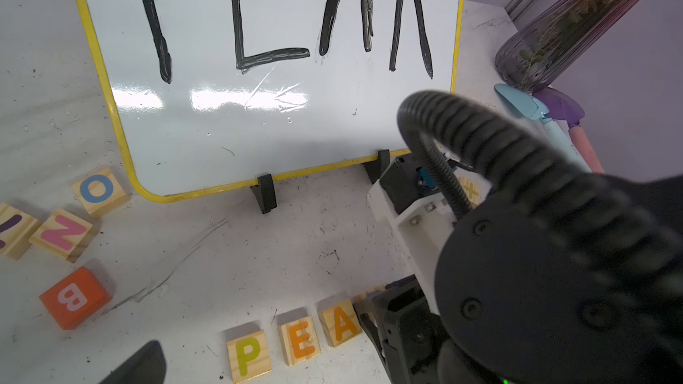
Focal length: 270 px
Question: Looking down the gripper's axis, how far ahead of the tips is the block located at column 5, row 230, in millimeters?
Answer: Roughly 108 millimeters ahead of the tips.

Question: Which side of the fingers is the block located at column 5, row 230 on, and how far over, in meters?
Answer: It's 0.22 meters left.

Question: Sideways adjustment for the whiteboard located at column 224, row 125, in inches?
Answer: Looks like 3 inches left.

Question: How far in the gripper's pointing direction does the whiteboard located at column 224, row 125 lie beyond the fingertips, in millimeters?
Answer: Looks like 177 millimeters.

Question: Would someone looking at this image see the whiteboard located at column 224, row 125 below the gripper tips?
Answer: No.

